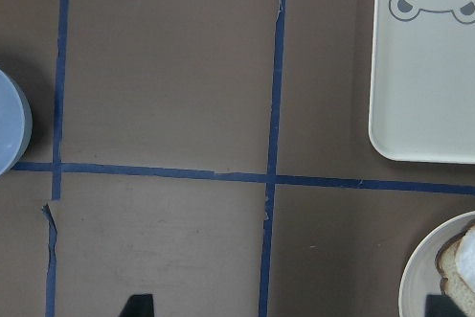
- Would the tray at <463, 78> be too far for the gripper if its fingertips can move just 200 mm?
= Yes.
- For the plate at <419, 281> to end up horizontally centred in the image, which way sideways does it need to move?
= left
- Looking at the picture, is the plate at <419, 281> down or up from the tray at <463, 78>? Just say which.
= down
